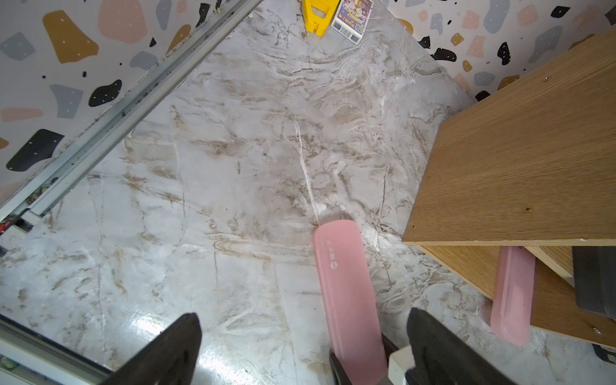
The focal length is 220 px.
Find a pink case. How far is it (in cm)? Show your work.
Location: (349, 298)
Edge pixels: (324, 308), (375, 299)
Size in the image = sqrt((375 - 324)^2 + (308 - 299)^2) = 52 px
Real size ≈ 7.6 cm
Depth = focal length * real size / size in the image = 220 * 7.6 / 52 = 32.2 cm
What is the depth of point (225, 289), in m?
0.272
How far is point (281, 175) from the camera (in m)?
0.319
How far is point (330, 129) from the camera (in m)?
0.360
